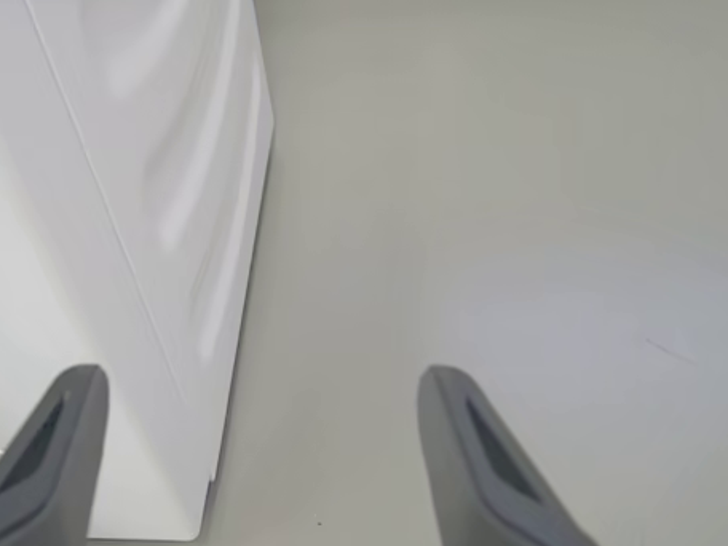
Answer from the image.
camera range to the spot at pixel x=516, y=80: 0.735 meters
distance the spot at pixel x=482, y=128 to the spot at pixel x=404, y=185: 0.095 meters
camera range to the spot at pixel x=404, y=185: 0.646 meters
